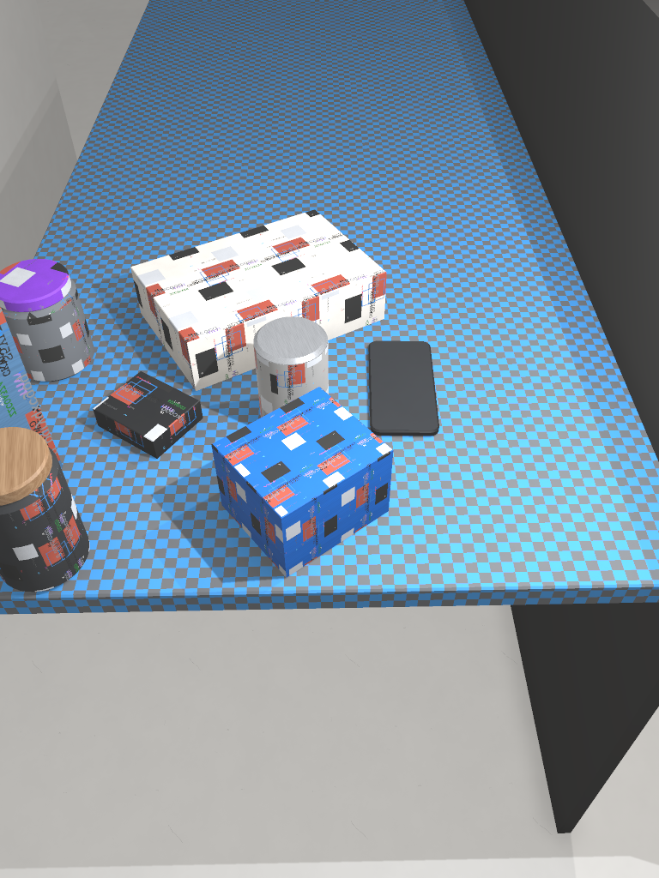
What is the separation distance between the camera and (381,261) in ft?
3.415

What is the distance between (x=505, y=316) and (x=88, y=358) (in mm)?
508

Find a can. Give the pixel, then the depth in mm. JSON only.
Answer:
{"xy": [289, 361], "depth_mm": 733}

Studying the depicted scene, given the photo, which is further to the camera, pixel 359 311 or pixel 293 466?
pixel 359 311

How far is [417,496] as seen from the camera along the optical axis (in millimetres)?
756

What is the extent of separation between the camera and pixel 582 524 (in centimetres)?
73.1

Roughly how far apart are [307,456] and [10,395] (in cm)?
27.6

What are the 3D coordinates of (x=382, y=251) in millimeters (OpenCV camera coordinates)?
(73, -260, 1058)

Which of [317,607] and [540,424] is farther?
[540,424]

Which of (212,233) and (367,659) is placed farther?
(367,659)

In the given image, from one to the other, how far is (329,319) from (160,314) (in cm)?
19.5

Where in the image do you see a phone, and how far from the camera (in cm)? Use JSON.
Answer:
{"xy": [402, 389], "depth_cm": 85.2}

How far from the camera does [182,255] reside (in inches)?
36.63

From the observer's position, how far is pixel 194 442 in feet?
2.657

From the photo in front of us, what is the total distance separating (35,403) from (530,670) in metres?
0.947

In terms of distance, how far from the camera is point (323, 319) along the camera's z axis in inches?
35.35

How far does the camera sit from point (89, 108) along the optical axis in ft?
9.752

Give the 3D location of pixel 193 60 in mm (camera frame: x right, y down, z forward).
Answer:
(-275, -766, 1546)

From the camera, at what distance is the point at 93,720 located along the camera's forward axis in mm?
1286
